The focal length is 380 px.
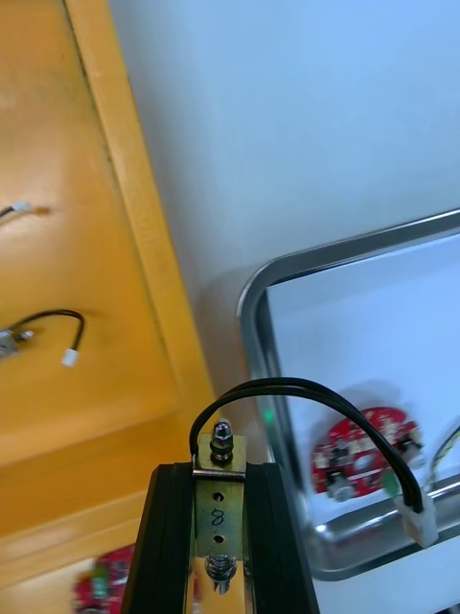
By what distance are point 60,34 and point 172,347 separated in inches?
7.34

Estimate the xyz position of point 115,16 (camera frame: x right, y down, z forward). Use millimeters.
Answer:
(-60, -161, 213)

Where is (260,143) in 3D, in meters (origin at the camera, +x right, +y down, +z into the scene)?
(0.025, -0.099, 0.242)

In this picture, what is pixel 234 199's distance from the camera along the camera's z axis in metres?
0.245

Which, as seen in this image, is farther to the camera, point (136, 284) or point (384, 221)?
point (384, 221)

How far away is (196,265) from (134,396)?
99 mm

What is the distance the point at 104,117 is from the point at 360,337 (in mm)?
222

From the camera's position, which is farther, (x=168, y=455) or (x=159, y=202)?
(x=168, y=455)

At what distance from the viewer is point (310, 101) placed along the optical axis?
24.3cm

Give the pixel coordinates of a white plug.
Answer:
(417, 523)

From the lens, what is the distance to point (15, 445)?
24.8cm

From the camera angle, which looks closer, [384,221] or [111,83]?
[111,83]

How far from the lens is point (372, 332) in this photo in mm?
281

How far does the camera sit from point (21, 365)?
0.785 feet

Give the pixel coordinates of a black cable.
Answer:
[260, 383]

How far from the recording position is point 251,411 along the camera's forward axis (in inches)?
10.89

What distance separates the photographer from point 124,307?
245 millimetres

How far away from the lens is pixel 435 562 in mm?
344

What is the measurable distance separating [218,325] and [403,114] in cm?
19.3
